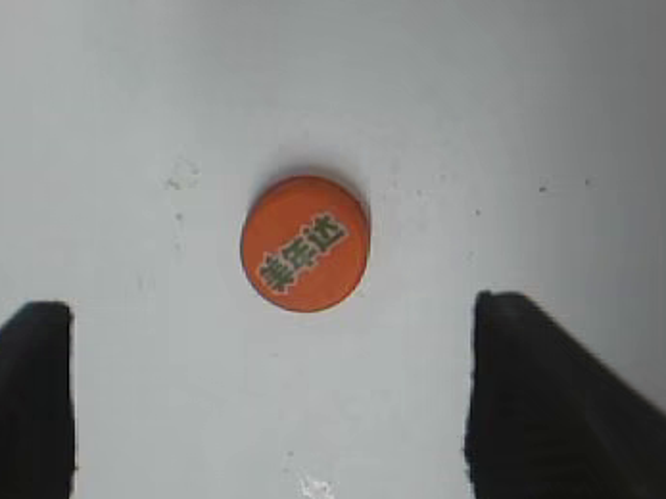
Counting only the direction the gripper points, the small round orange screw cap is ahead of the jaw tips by 7 centimetres.
